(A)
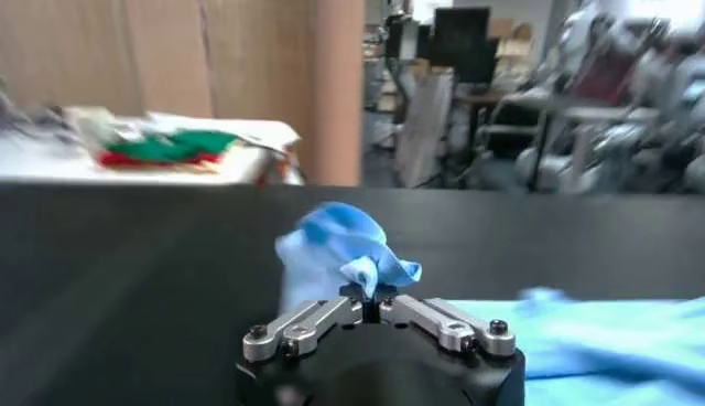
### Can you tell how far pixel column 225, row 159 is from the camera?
0.76 m

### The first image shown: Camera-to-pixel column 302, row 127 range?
1.90 m

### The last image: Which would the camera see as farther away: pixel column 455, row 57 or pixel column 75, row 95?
pixel column 455, row 57

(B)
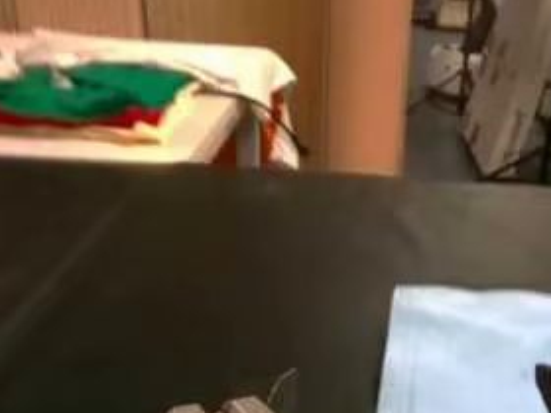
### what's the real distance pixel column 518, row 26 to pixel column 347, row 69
1.13 m

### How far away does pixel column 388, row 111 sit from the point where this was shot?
1.58 m

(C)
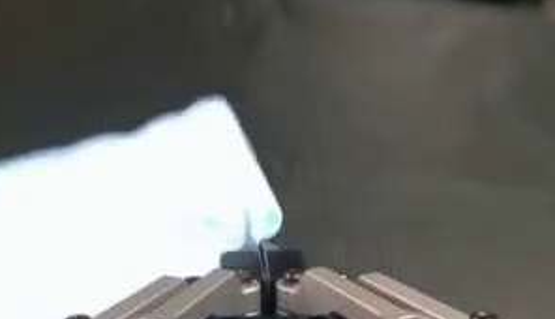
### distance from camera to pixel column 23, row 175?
0.28 m

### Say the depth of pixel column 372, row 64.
0.36 m

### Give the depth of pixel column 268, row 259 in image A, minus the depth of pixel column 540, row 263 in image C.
0.16 m

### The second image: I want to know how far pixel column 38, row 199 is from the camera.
0.61 m

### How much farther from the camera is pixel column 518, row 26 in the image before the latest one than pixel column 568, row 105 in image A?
0.87 m

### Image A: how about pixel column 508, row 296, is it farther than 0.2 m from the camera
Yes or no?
yes

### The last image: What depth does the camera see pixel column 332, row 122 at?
0.32 m

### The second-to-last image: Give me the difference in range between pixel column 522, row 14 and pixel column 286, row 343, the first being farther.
2.08 m

